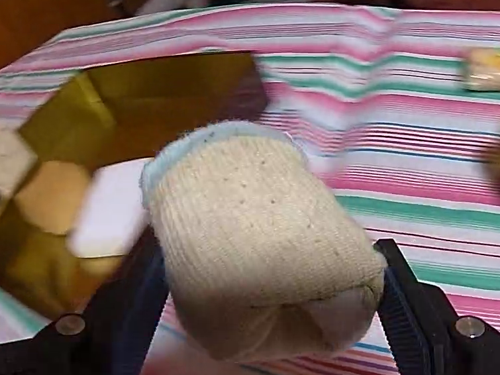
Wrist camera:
The width across the cream sock @ (272, 273) works out to 5.0 cm.
The distance between the lens and the cream sock @ (272, 273) is 9.3 cm.
